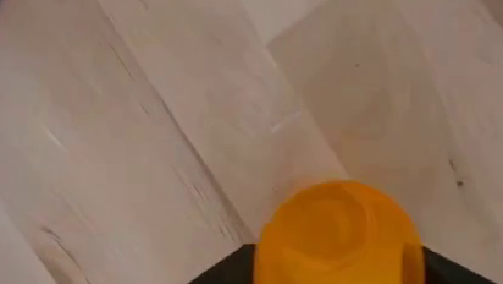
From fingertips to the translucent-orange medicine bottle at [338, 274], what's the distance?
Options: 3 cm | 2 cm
2 cm
